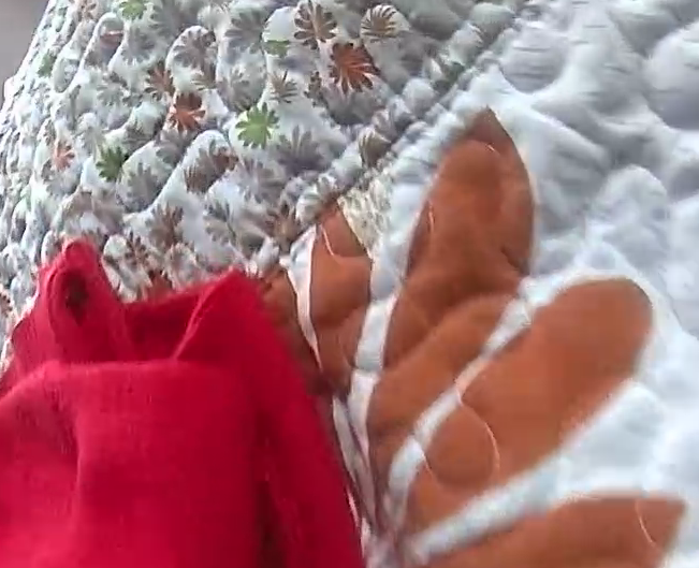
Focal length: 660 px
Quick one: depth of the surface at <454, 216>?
157 mm.

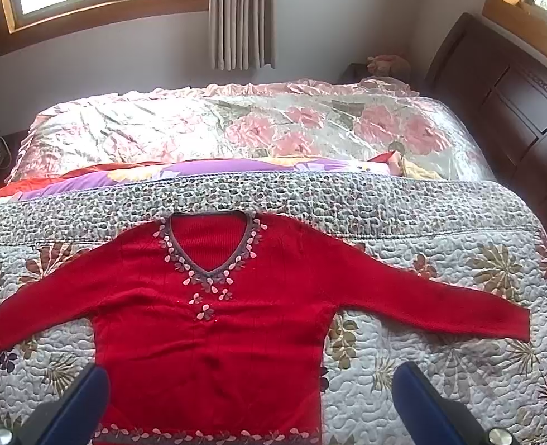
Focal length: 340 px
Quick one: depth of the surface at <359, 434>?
469 mm.

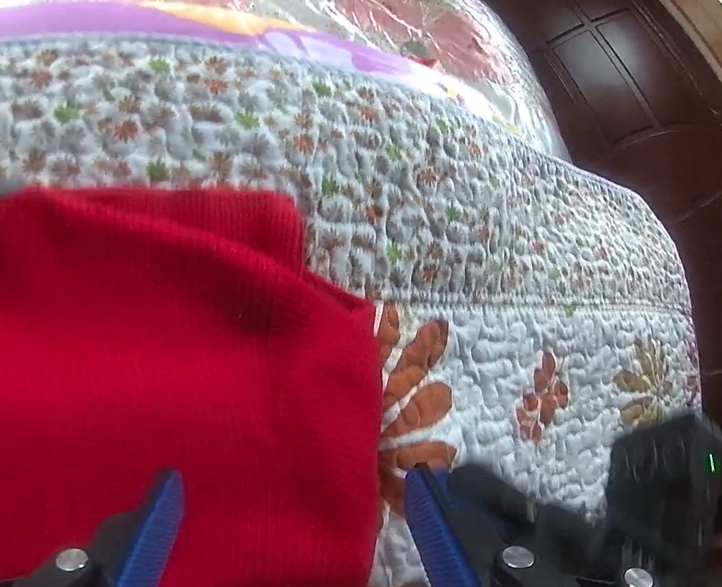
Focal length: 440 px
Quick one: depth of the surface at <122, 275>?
172 mm.

